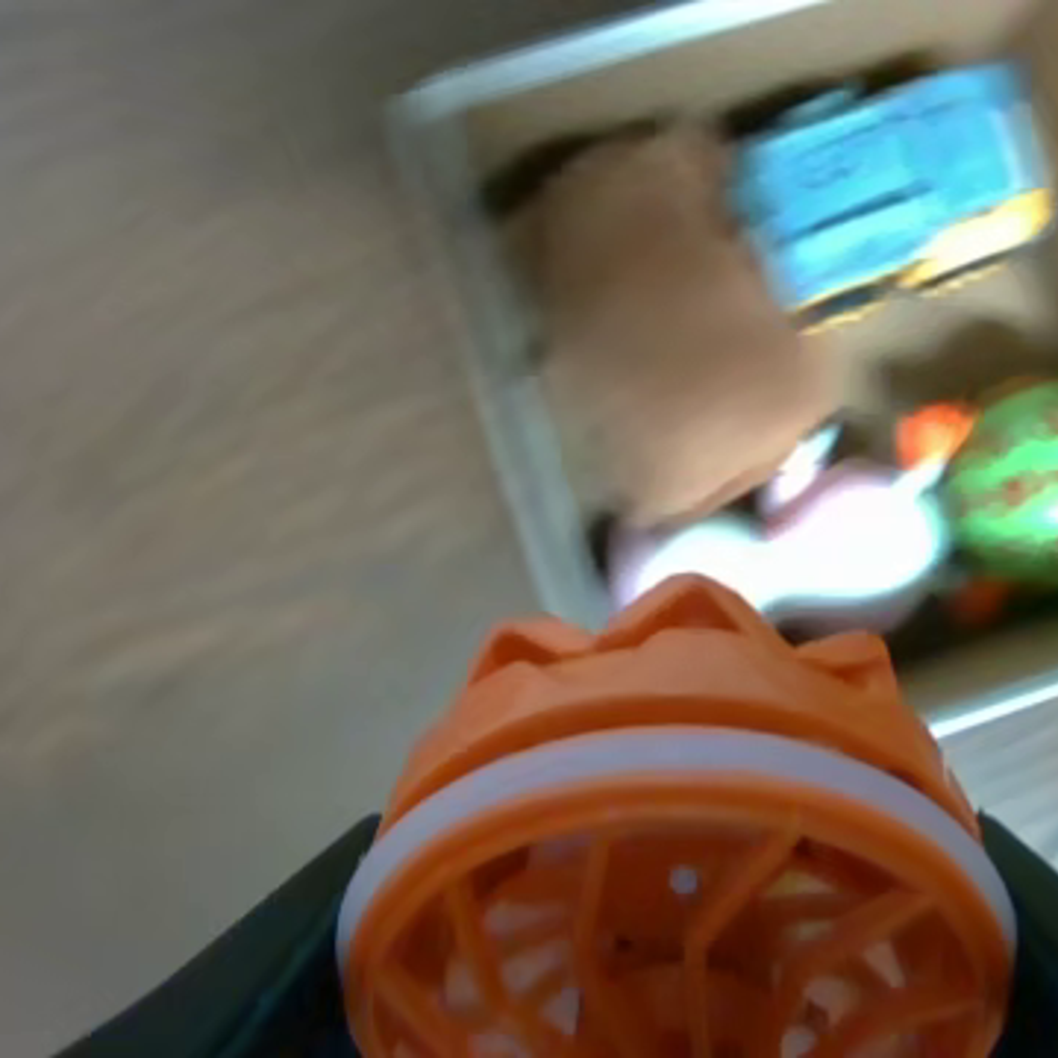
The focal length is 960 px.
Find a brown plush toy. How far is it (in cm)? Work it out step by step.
Location: (686, 377)
Opposite edges: (579, 159), (736, 494)
Apparent span = sqrt((736 - 579)^2 + (494 - 159)^2) = 370 px
Actual span ≈ 10.1 cm
Distance from the camera = focal length * actual span / apparent span = 960 * 10.1 / 370 = 26.2 cm
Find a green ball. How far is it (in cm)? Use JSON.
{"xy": [1056, 486], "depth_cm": 27.3}
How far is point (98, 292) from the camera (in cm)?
31.9
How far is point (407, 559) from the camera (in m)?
0.326
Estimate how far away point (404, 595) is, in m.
0.326
